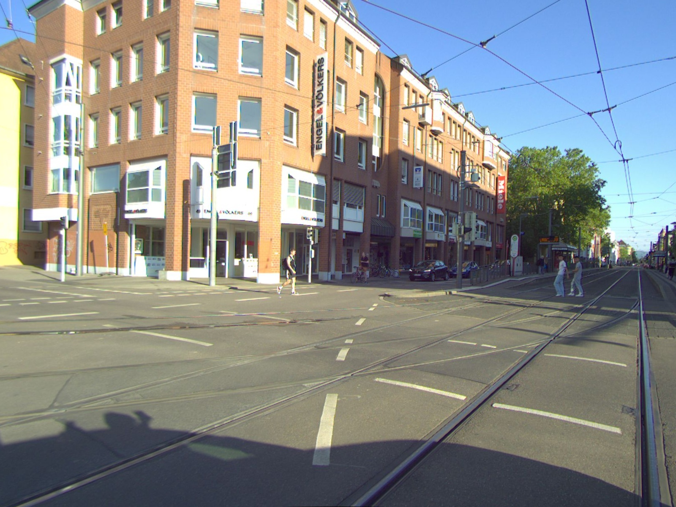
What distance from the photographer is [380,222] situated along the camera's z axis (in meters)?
34.0

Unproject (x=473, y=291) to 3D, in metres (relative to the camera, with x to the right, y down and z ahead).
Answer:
(5.49, 1.48, 16.87)

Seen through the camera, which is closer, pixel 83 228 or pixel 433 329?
pixel 433 329

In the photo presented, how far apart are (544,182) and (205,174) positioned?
6055cm

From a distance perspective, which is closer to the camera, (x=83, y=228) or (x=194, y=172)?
(x=194, y=172)

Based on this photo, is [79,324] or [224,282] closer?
[79,324]

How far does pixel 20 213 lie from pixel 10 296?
89.2ft

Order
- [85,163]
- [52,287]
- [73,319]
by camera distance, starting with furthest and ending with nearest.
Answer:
1. [85,163]
2. [52,287]
3. [73,319]

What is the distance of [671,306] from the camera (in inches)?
508

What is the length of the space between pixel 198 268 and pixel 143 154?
692 cm

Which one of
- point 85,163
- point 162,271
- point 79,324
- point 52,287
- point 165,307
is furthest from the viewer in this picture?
point 85,163

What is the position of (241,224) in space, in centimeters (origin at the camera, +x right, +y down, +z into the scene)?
(-614, -178, 2638)

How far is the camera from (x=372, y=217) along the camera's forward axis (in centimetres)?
3310

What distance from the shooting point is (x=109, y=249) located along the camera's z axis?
24.9 metres

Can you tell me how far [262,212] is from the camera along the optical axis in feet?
75.6

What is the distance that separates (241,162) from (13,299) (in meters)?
13.0

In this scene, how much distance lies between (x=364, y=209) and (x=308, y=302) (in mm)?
20001

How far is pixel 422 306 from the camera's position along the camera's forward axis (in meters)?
11.7

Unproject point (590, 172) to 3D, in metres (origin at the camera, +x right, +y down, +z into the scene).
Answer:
(42.54, -13.11, 70.08)

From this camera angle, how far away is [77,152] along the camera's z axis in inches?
957

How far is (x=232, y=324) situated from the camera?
817 centimetres

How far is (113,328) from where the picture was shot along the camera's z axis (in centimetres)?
755

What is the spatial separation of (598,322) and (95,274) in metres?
23.4
